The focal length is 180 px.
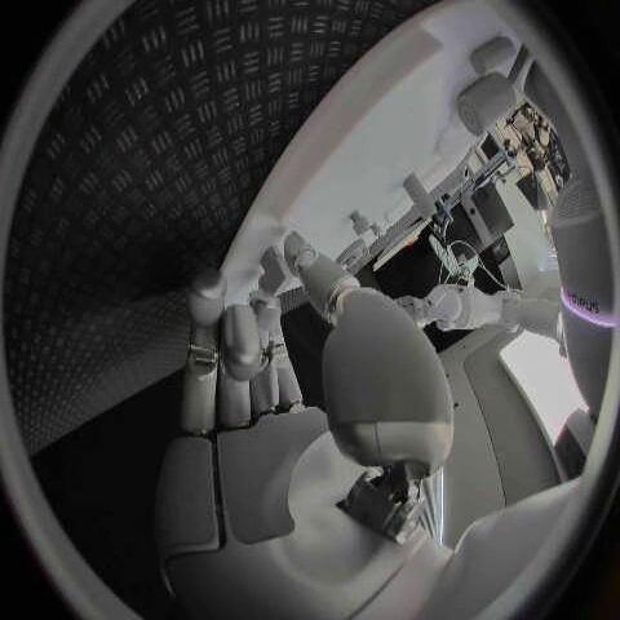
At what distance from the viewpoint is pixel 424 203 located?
0.404 ft

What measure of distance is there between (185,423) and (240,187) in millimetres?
99

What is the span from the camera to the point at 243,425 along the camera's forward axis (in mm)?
84

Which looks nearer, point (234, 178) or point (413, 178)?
point (234, 178)

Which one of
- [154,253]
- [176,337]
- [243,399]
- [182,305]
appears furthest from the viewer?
[176,337]

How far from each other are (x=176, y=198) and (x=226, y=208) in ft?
0.088

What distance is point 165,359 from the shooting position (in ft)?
0.501

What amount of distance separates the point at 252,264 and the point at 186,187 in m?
0.069

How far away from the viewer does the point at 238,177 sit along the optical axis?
6.9cm

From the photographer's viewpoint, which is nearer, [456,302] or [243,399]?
[243,399]

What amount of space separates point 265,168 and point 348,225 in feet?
0.305

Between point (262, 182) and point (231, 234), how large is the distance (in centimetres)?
3.0

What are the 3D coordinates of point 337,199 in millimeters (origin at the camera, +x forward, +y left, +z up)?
(99, -20, 54)

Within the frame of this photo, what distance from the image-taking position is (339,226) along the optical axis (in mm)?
137

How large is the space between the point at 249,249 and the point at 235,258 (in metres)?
0.010

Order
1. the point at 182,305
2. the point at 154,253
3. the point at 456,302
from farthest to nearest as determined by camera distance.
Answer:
1. the point at 456,302
2. the point at 182,305
3. the point at 154,253

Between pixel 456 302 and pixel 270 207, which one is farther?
pixel 456 302

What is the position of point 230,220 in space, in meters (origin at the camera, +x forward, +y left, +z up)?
(0.085, 0.040, 0.039)

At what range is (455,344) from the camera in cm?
246.8

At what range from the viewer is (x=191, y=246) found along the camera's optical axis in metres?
0.079

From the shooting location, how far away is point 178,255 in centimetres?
7.6

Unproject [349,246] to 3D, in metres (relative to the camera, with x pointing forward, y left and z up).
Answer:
(0.263, -0.070, 0.079)

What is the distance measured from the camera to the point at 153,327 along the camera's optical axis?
0.323ft
